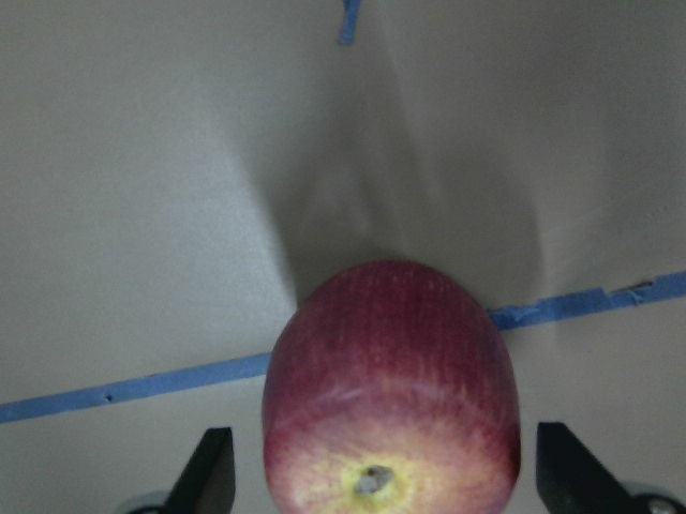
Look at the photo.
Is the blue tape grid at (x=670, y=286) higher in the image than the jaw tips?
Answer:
yes
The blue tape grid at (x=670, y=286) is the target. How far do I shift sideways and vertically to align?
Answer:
93 millimeters to the right; 48 millimeters up
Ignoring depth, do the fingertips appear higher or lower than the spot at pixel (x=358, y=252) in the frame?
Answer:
lower
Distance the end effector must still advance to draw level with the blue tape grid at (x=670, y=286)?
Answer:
about 5 millimeters
